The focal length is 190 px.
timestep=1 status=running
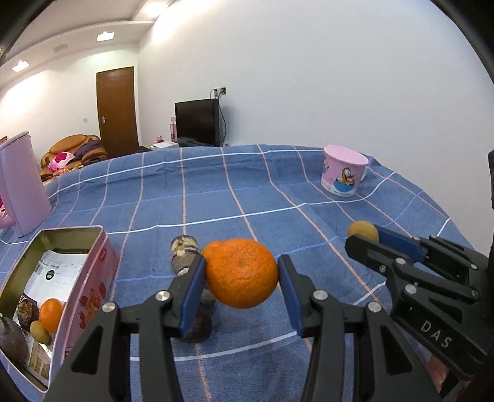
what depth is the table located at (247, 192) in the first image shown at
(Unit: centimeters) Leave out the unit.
35.0
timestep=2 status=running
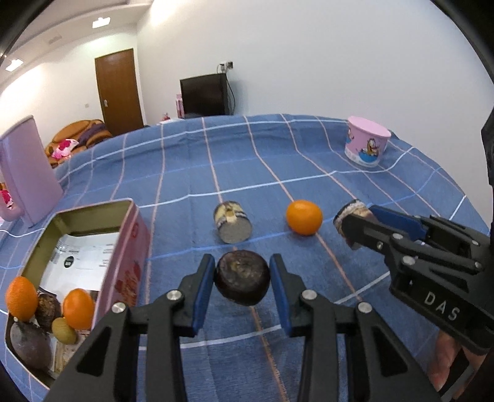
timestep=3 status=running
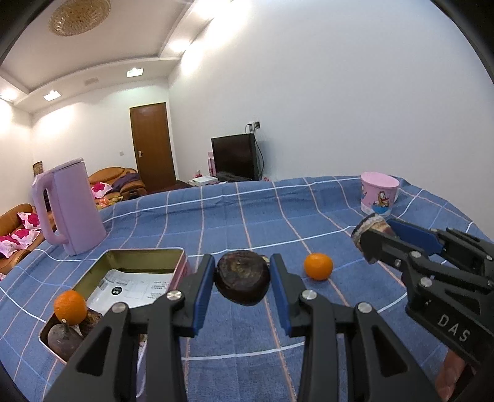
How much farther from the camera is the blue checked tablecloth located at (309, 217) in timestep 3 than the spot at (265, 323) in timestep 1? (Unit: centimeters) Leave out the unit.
25.2
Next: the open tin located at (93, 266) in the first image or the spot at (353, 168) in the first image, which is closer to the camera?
open tin located at (93, 266) in the first image
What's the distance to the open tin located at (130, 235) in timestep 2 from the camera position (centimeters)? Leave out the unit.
14.7
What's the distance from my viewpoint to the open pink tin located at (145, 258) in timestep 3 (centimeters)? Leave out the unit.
24.9
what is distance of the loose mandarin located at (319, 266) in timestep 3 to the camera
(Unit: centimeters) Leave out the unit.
21.3
